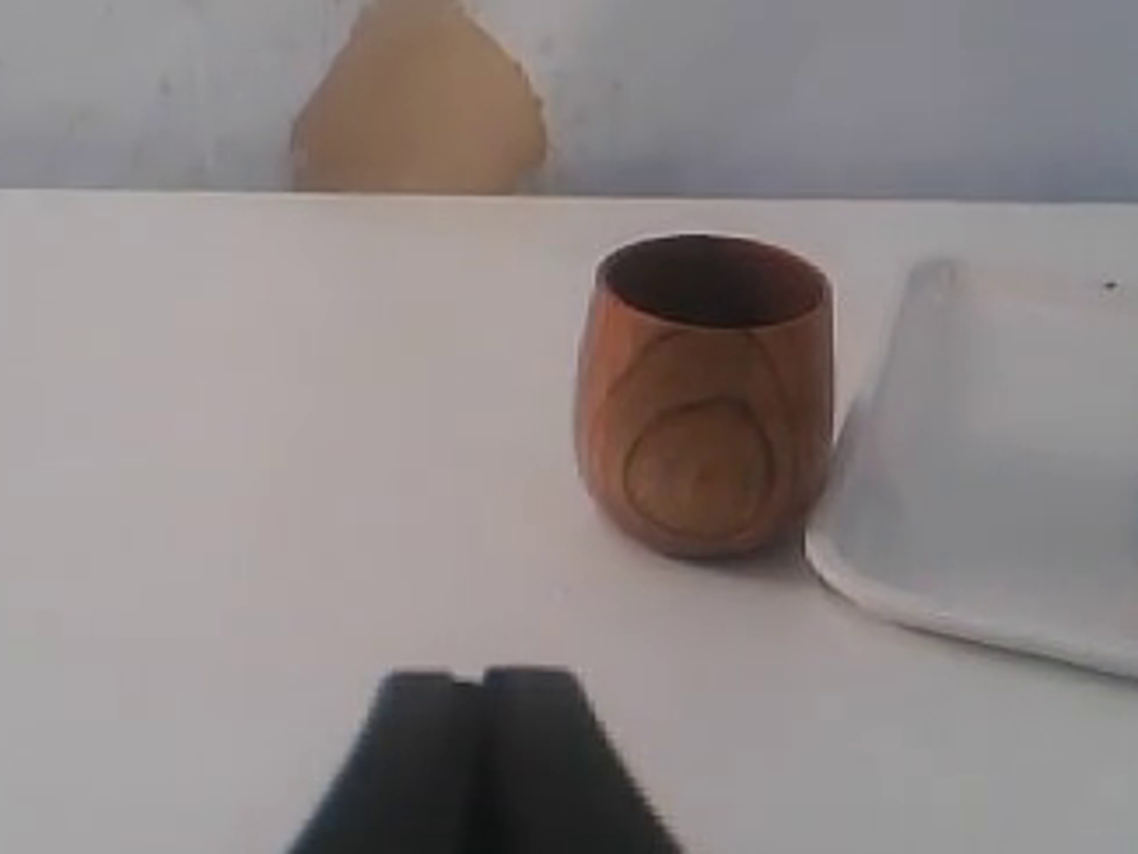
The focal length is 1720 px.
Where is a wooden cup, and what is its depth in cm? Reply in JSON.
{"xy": [709, 348], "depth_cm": 39.6}
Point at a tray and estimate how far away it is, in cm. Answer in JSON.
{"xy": [982, 516], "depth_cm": 44.1}
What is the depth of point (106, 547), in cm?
42.3
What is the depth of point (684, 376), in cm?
39.8
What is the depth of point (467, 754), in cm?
10.0
